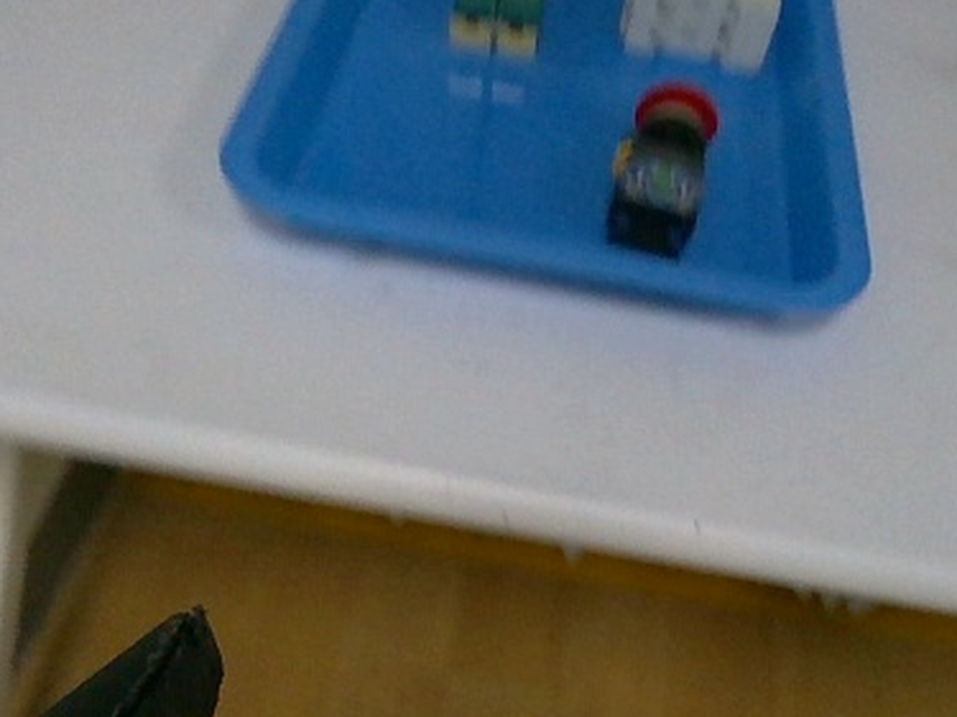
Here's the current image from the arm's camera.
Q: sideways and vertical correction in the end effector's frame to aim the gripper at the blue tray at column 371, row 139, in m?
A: The sideways and vertical offset from the gripper's axis to the blue tray at column 371, row 139 is 0.076 m to the left and 0.054 m down.
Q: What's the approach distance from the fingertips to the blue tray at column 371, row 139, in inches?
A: 14.9 in more.
